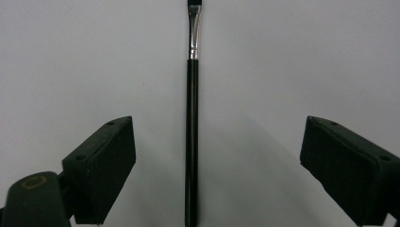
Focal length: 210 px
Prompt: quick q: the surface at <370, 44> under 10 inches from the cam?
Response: Yes.

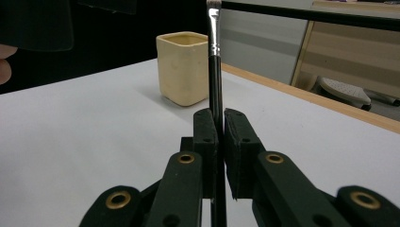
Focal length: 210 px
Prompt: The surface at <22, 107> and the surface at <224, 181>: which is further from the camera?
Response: The surface at <22, 107>.

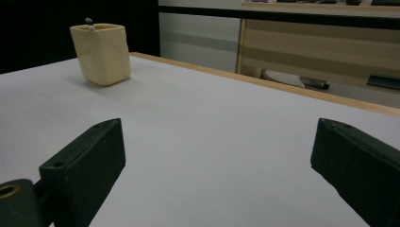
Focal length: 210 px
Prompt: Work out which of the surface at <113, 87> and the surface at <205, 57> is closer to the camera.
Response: The surface at <113, 87>.

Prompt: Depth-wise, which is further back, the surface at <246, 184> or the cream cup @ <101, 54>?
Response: The cream cup @ <101, 54>.

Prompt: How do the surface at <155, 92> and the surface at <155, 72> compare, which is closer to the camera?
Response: The surface at <155, 92>.

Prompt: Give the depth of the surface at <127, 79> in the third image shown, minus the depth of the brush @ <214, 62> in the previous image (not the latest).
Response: 14.0 inches.

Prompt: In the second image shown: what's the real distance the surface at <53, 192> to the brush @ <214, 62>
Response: 8.6 inches.

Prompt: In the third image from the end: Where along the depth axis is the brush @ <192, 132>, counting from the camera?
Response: 4.9 inches.

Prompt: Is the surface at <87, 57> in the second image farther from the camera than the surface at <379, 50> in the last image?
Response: No.

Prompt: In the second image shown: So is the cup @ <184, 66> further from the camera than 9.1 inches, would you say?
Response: Yes.

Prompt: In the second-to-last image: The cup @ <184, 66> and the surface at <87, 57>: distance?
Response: 28.6 inches.

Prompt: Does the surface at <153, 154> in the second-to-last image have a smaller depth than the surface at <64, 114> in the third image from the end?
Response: No.

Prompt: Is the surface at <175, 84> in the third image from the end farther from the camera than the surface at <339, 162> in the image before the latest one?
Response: No.

